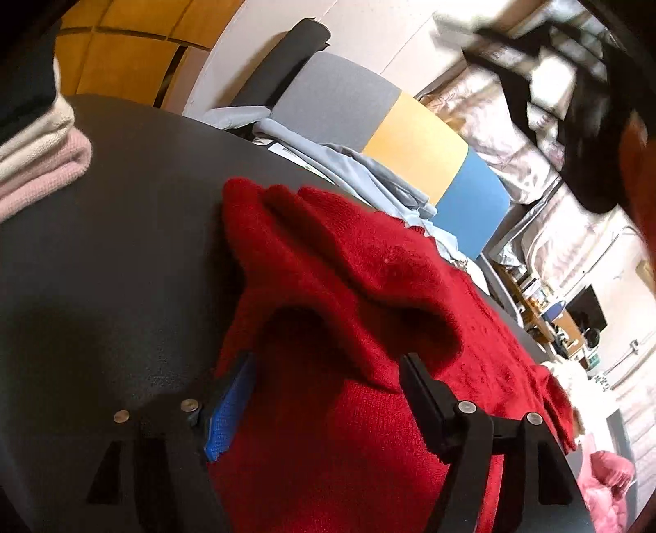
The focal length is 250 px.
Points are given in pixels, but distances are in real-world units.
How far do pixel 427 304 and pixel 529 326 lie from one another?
4.867 feet

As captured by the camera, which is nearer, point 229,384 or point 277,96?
point 229,384

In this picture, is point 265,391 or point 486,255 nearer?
point 265,391

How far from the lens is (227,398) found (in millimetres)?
78

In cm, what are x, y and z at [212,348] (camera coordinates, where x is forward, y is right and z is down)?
(11.6, -5.8, 3.1)

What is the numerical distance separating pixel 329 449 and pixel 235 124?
2.230 ft

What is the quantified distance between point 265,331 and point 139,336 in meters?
0.068

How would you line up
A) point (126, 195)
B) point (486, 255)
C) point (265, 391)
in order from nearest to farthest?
point (265, 391)
point (126, 195)
point (486, 255)

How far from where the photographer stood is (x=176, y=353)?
0.337ft

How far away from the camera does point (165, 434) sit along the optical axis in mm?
55

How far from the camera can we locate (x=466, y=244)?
3.470 feet

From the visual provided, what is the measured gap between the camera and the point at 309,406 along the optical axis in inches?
4.38

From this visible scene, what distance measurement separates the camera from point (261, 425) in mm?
101

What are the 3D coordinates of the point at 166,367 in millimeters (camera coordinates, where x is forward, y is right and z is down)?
(95, -74, 37)

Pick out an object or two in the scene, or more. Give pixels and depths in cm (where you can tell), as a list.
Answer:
- black table (102, 246)
- red knit sweater (369, 287): 15.0 cm
- pink garment (607, 484)

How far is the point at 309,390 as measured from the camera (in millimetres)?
116

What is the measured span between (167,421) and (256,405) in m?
0.050

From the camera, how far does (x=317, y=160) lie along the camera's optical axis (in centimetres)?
69.9
